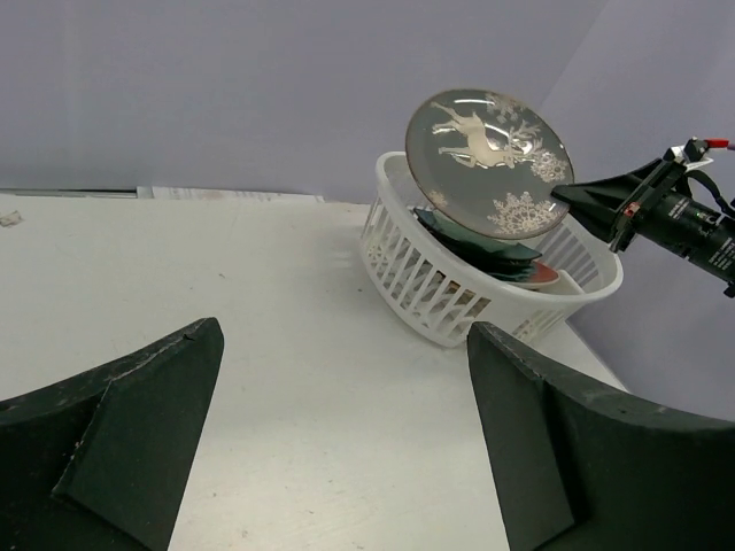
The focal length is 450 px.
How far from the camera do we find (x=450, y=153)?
21.00 inches

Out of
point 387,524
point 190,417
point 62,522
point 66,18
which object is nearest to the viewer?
point 62,522

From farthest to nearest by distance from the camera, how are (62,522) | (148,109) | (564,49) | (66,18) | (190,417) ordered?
(564,49)
(148,109)
(66,18)
(190,417)
(62,522)

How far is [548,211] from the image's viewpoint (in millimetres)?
529

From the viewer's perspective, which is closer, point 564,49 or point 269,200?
point 269,200

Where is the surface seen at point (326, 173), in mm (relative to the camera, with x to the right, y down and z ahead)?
(-59, -197, 838)

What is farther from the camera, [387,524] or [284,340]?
[284,340]

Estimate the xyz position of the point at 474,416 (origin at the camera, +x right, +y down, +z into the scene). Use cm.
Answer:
(15.3, 17.9, 59.2)

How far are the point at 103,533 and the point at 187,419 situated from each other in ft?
0.127

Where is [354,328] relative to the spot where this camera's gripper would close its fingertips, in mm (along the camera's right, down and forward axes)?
(-1, 51, 480)

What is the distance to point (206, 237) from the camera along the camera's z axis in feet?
2.168

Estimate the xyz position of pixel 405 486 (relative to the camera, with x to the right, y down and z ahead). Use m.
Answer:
(0.052, 0.225, 0.490)

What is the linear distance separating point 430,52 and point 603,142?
14.08 inches

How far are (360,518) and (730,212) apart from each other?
50.1 centimetres

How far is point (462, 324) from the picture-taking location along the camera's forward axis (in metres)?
0.616

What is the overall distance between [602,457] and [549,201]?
0.522 metres

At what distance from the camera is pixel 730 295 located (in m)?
0.459

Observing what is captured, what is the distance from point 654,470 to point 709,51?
0.868 m

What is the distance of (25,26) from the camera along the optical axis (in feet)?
1.651

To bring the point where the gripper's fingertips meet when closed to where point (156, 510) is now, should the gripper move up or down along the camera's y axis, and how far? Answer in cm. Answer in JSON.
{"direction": "down", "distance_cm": 3.7}

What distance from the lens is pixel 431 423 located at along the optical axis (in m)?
0.561

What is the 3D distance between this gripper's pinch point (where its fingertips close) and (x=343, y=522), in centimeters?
36.6

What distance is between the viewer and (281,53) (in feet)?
2.117

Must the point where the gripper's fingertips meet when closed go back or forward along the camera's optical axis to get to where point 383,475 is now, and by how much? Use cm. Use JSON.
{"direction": "forward", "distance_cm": 33.9}

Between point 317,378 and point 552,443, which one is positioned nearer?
point 552,443

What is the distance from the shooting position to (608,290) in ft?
2.022

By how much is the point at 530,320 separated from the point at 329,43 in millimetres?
494
